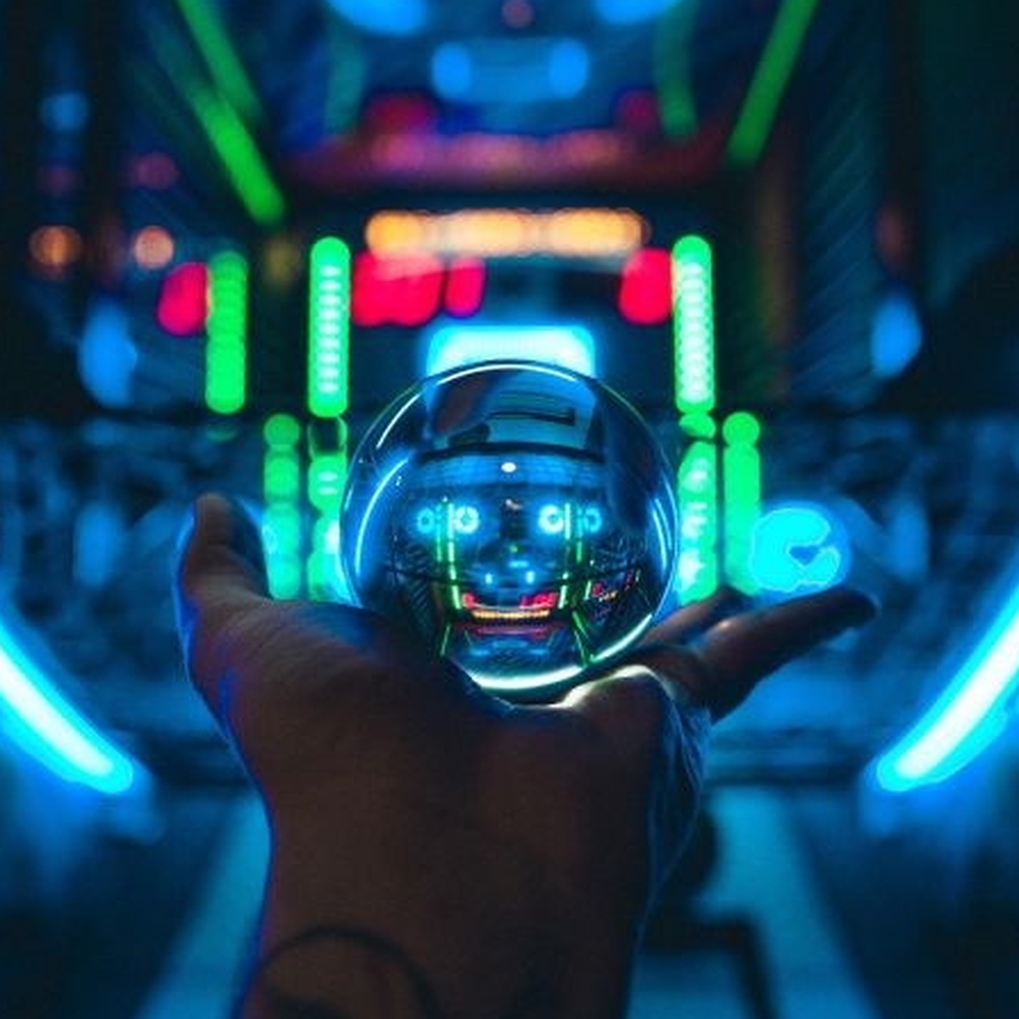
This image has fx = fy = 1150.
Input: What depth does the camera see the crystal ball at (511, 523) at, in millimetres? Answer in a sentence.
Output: The camera is separated from the crystal ball at (511, 523) by 256 millimetres.
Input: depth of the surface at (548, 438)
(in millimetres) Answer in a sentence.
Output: The camera sees the surface at (548, 438) at a depth of 264 millimetres.
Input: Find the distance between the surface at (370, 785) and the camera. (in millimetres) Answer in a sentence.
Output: As far as I can tell, the surface at (370, 785) is 229 millimetres from the camera.
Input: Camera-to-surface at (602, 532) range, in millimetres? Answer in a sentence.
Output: The distance between the camera and the surface at (602, 532) comes out to 261 millimetres.
